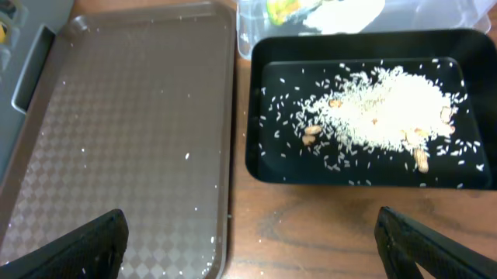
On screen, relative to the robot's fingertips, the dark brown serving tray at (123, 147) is higher.
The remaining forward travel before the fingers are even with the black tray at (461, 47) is 244 mm.
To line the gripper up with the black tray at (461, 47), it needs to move 254 mm to the right.
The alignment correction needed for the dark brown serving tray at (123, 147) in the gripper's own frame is 165 mm to the left and 79 mm down.
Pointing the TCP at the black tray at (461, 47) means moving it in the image up.
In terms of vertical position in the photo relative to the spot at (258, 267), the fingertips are further up.
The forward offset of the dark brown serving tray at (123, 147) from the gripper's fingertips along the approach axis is 226 mm.
